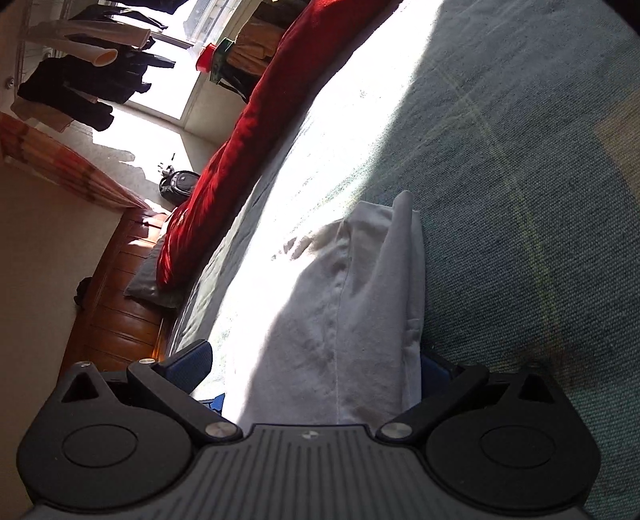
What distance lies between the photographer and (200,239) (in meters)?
0.97

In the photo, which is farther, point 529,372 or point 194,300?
point 194,300

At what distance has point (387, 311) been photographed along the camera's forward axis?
11.6cm

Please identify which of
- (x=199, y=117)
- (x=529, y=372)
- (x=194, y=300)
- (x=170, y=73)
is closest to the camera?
(x=529, y=372)

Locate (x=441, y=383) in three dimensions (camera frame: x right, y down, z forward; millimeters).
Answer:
(46, 39, 94)

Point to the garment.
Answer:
(340, 320)

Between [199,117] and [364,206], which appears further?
[199,117]

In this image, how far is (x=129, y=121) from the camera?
6.687 feet

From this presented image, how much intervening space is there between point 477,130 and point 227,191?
2.420ft

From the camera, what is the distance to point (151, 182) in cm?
194.5

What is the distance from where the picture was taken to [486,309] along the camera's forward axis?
0.10m

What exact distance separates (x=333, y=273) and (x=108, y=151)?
99.04 inches

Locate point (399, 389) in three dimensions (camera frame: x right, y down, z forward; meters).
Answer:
(0.032, 0.042, 0.098)

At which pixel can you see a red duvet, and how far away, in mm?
(248,132), 638 mm

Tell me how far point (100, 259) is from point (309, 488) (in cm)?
187.9

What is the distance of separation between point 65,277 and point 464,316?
1890 millimetres

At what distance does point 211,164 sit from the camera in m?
1.16

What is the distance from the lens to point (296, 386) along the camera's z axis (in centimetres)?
16.5

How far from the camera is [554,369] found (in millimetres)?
70
